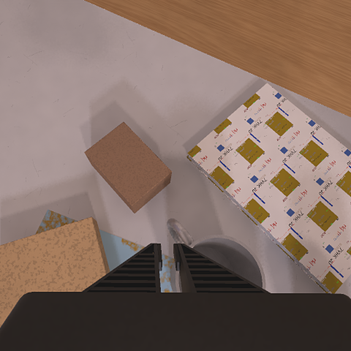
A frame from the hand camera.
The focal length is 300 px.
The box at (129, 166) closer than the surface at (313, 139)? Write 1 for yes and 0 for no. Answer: 1
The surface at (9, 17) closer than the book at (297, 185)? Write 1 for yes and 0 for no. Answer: 0
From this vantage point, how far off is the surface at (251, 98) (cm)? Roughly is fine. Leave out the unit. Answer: 45
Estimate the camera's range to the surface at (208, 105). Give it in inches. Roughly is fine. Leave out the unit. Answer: 18
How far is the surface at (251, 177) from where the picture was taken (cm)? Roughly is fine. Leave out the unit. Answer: 41
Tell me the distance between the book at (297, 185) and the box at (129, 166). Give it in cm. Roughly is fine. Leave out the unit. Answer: 22
